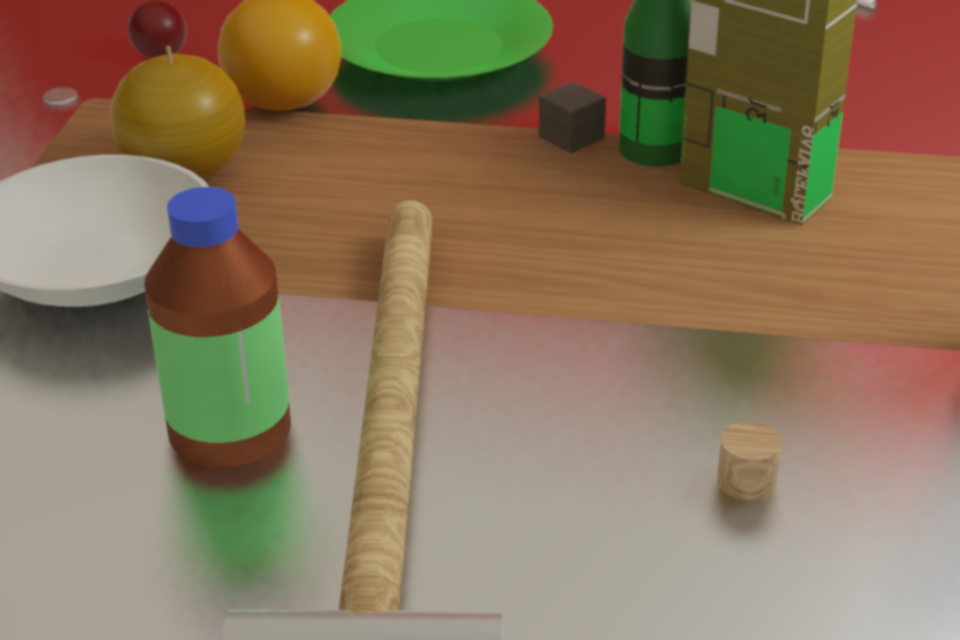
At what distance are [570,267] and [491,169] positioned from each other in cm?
11.8

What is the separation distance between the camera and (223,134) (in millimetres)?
949

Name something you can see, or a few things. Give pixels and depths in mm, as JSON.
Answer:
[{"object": "bowl", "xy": [86, 227], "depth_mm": 933}, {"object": "bottle", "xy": [217, 335], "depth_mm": 722}]

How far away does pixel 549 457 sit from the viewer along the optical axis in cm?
76.8

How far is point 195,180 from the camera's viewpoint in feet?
3.018

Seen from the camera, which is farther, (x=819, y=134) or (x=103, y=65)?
(x=103, y=65)

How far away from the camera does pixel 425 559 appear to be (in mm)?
712

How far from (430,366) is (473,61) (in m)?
0.341

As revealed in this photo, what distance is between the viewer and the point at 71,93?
1.076 metres

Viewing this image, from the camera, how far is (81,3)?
3.935 ft

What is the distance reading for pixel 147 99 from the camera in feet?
3.066

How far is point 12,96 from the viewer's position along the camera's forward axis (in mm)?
1078

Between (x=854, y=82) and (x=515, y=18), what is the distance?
0.238 meters

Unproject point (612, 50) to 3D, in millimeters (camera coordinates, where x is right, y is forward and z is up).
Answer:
(92, 1124, 186)

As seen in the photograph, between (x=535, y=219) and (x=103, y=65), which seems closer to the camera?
(x=535, y=219)

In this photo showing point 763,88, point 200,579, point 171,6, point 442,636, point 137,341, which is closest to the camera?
point 442,636

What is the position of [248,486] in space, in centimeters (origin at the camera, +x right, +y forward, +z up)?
(-10.7, 75.3, -7.7)

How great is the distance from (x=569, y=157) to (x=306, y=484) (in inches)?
13.11
